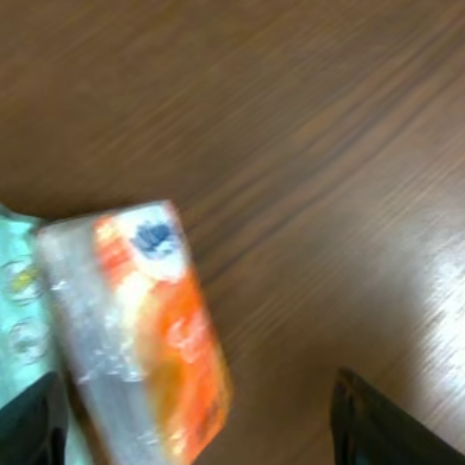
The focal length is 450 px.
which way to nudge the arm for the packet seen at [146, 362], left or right Left
